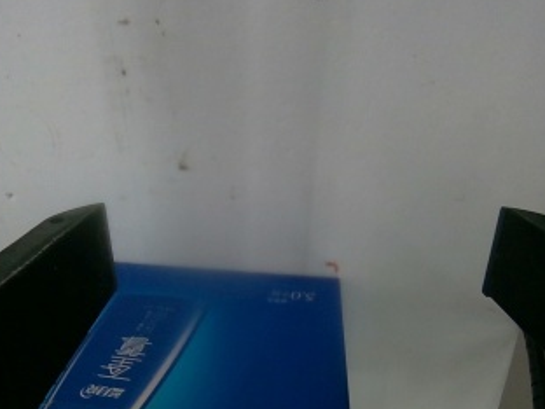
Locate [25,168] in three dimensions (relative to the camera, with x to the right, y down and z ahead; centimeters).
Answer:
(-19.5, -2.8, 29.0)

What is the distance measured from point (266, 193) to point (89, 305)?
0.641 ft

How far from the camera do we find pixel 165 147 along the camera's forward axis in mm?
271

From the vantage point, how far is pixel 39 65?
0.26 m

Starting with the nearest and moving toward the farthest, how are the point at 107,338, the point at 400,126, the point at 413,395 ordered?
1. the point at 107,338
2. the point at 400,126
3. the point at 413,395

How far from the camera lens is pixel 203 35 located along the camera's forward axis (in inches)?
9.49

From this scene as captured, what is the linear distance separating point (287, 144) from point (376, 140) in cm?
5.9

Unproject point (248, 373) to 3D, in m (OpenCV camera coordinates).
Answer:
(-0.013, 0.091, 0.203)

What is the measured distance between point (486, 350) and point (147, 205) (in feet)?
0.95

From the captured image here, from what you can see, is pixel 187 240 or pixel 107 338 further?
pixel 187 240

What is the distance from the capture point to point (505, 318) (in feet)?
0.95

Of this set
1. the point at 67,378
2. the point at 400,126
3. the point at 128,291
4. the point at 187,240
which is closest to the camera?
the point at 67,378

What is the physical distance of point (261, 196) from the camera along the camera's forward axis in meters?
0.28

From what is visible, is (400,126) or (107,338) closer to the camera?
(107,338)

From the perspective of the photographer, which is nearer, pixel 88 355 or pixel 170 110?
pixel 88 355

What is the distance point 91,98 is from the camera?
0.26 meters

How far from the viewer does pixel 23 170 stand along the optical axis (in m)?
0.29

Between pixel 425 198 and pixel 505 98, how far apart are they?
0.252 ft

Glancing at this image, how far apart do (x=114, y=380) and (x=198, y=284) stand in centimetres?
9.7

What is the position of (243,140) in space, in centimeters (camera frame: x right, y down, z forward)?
(-2.0, -4.4, 26.2)

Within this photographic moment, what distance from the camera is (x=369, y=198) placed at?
0.878 ft

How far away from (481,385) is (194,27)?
1.151 feet

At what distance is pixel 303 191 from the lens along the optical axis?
271 millimetres
